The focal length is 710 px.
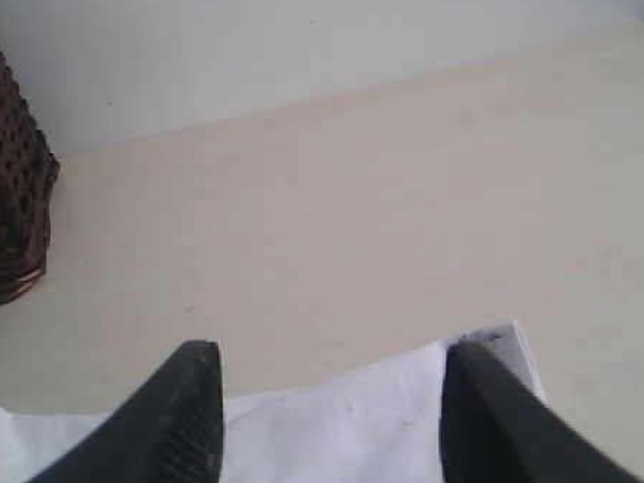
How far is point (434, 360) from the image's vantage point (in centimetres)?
38.6

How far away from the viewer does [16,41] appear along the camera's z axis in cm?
63.7

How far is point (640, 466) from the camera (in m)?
0.313

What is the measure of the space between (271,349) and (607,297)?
0.192 m

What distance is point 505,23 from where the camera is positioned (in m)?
0.679

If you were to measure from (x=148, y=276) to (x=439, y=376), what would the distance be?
0.753 feet

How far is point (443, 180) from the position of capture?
53.4 centimetres

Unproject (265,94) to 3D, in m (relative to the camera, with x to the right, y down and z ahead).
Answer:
(-0.056, -0.145, 0.697)

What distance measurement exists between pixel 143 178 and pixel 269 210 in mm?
151

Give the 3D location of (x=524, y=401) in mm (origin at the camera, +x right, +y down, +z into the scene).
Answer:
(27, 21, 96)

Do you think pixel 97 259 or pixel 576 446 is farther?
pixel 97 259

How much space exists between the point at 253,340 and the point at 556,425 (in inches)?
13.64

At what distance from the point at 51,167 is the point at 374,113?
11.91 inches

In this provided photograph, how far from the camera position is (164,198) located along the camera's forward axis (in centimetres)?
59.9

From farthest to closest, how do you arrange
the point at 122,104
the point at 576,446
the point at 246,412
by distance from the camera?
1. the point at 122,104
2. the point at 246,412
3. the point at 576,446

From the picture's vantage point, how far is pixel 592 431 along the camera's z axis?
332 millimetres

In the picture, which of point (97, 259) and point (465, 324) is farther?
point (97, 259)

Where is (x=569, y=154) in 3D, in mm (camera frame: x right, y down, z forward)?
(185, -66, 530)

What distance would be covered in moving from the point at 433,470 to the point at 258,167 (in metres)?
0.344

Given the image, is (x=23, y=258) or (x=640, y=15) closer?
(x=23, y=258)

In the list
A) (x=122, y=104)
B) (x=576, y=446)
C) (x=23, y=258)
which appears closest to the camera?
(x=576, y=446)

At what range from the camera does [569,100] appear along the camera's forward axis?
1.964 feet

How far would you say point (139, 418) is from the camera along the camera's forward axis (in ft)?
0.297
